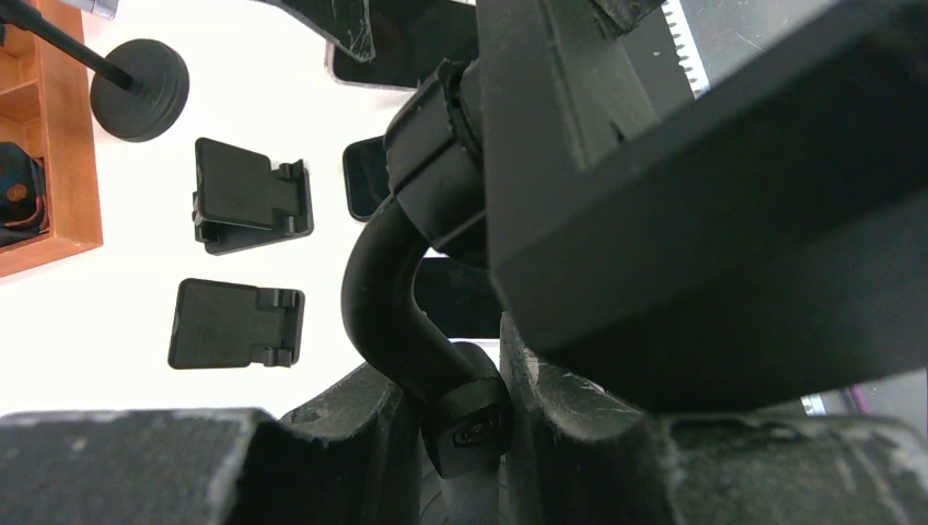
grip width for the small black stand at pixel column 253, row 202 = 4.0 inches
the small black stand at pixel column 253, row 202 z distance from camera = 15.6 inches
